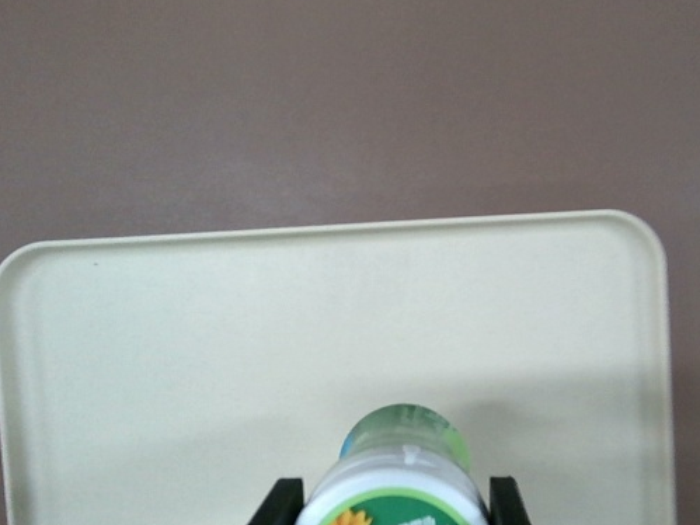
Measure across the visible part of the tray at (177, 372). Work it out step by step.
Physical size ≈ 39.1 cm
Edges: (0, 426), (667, 383)
Size in pixels = sqrt((667 - 0)^2 + (426 - 383)^2) = 668 px
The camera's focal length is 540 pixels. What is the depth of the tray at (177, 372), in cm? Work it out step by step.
Distance = focal length * physical size / size in pixels = 540 * 39.1 / 668 = 31.6 cm
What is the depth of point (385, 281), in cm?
31.8
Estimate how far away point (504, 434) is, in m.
0.322
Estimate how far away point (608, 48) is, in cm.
31.9
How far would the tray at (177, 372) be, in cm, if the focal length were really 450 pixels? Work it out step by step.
Distance = focal length * physical size / size in pixels = 450 * 39.1 / 668 = 26.3 cm
